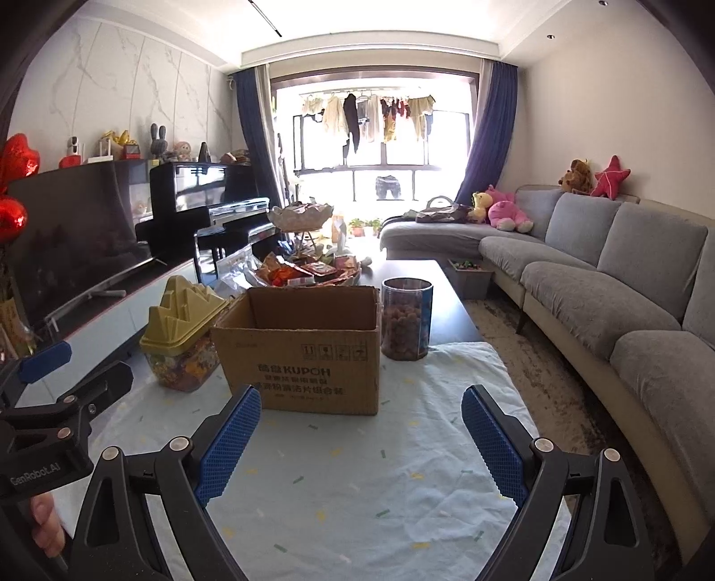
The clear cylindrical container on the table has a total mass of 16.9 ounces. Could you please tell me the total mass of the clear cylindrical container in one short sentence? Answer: Its total mass is 16.9 ounces.
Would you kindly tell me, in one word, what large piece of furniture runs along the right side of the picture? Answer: Sofa
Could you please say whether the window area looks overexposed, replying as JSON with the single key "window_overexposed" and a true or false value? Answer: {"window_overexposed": true}
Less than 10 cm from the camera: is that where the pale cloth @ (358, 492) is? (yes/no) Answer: No
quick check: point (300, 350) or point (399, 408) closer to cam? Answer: point (300, 350)
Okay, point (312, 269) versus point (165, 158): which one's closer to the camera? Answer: point (312, 269)
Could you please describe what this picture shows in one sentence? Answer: A pair of black gripper jaws with blue pads faces an open cardboard box on a cloth-covered table in a living room with a grey sofa, a television and a bright window.
